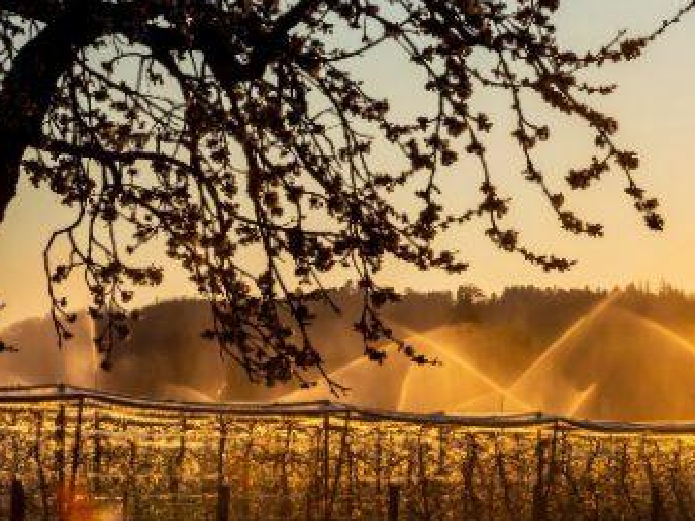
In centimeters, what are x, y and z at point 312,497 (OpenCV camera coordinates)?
(-71, 480, 4054)

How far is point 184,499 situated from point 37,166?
2728 cm

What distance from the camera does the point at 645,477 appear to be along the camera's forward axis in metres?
47.8

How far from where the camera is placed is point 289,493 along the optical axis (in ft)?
136

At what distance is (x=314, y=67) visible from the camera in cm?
1342

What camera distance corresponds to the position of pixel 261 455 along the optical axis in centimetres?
4168

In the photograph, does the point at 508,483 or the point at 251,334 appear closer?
the point at 251,334

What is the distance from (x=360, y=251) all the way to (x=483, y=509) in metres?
30.6

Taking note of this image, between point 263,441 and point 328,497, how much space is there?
317 cm

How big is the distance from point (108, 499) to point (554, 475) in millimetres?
10876

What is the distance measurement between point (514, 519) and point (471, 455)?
1.65 metres

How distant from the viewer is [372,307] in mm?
13903

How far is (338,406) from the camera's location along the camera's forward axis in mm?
40037

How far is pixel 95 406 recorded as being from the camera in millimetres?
37881

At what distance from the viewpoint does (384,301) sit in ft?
44.1

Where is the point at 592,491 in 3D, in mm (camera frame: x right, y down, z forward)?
(5516, 5203, 44730)

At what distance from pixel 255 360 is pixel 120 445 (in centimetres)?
2681

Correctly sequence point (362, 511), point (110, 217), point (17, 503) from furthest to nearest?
point (362, 511) > point (17, 503) > point (110, 217)

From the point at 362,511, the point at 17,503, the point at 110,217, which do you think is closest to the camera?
the point at 110,217

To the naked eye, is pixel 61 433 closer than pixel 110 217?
No

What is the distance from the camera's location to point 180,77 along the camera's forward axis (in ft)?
41.2

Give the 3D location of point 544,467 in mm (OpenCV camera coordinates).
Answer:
(4538, 4774, 45905)

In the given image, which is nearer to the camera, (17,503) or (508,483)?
(17,503)
